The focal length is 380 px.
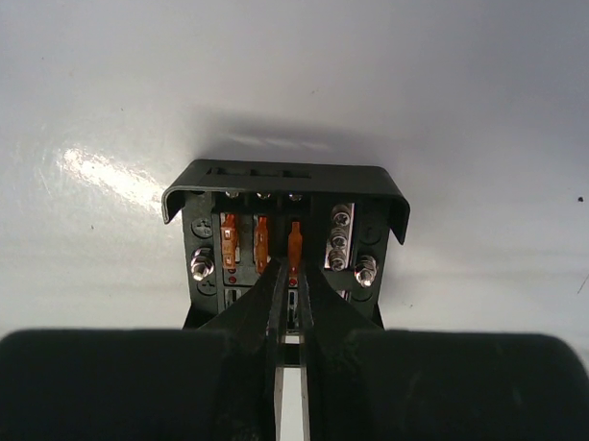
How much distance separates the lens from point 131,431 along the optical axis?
28 millimetres

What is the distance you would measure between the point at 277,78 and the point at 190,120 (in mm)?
38

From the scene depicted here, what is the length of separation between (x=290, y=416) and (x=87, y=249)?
15.1 cm

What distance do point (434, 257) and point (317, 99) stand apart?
9.1 centimetres

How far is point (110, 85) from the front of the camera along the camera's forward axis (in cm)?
14.3

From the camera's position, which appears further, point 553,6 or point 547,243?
point 547,243

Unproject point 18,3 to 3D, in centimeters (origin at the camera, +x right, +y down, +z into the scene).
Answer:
(-9.6, -7.5, 13.2)

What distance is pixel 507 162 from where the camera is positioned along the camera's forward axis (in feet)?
0.51

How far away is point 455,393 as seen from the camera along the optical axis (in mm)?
29

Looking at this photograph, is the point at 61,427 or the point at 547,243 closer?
the point at 61,427

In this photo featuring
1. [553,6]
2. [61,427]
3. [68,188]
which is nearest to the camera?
[61,427]

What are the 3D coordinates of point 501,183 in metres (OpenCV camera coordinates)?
(0.088, -0.016, 0.159)

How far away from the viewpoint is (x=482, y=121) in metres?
0.15

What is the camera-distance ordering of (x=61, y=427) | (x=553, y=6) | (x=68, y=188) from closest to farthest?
(x=61, y=427)
(x=553, y=6)
(x=68, y=188)

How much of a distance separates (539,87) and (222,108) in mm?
121

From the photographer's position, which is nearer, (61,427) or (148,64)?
(61,427)

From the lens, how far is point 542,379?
32 millimetres

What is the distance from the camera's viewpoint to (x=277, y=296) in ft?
0.34

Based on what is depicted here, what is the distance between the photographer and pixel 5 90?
145mm

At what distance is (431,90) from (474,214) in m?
0.06

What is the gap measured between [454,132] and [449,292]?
8.1cm

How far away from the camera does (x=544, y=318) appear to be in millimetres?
192

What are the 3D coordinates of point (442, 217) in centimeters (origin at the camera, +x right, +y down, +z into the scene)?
(6.6, -0.1, 16.6)
